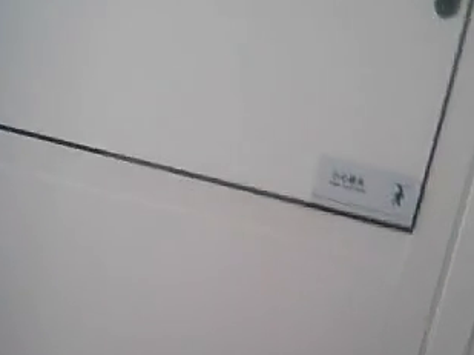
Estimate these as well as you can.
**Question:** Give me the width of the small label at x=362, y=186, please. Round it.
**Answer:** Approx. 7cm.

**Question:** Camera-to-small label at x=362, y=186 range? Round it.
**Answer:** Approx. 114cm.

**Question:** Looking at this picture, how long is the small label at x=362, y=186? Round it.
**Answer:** Approx. 16cm.

